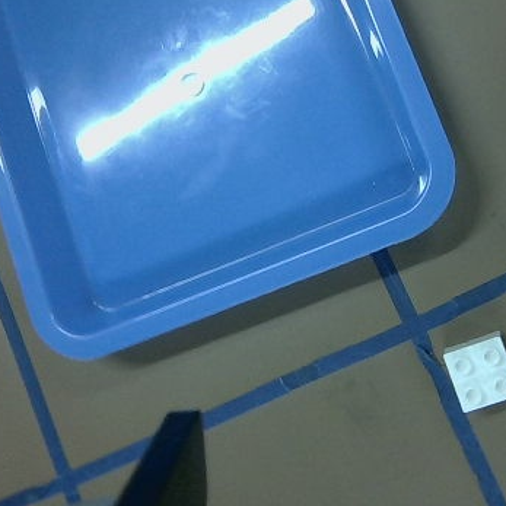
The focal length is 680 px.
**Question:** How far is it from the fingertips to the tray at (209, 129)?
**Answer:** 291 mm.

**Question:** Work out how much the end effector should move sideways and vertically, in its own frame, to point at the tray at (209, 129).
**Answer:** Left: 103 mm / up: 60 mm.

